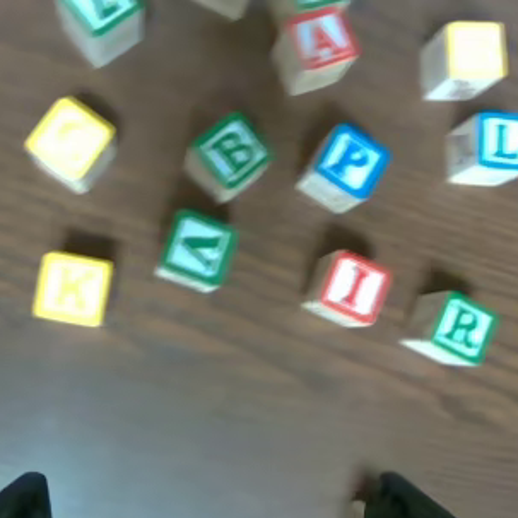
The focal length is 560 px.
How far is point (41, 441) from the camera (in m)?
0.280
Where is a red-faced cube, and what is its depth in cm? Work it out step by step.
Pixel: (351, 281)
Edges: (334, 322), (361, 257)
Apparent size = √((361 − 334)² + (322 − 257)²) = 70 px
Actual size ≈ 3.5 cm
Depth = focal length × actual size ÷ apparent size = 560 × 3.5 ÷ 70 = 28.0 cm
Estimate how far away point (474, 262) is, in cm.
31.6
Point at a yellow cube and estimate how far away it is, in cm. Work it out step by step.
Pixel: (74, 276)
Edges: (37, 282), (106, 296)
Apparent size = √((106 − 37)² + (296 − 282)²) = 70 px
Actual size ≈ 3.2 cm
Depth = focal length × actual size ÷ apparent size = 560 × 3.2 ÷ 70 = 25.6 cm
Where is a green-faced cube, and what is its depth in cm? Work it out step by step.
Pixel: (229, 154)
Edges: (207, 133), (247, 186)
Apparent size = √((247 − 207)² + (186 − 133)²) = 66 px
Actual size ≈ 3.2 cm
Depth = focal length × actual size ÷ apparent size = 560 × 3.2 ÷ 66 = 27.2 cm
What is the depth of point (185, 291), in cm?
29.3
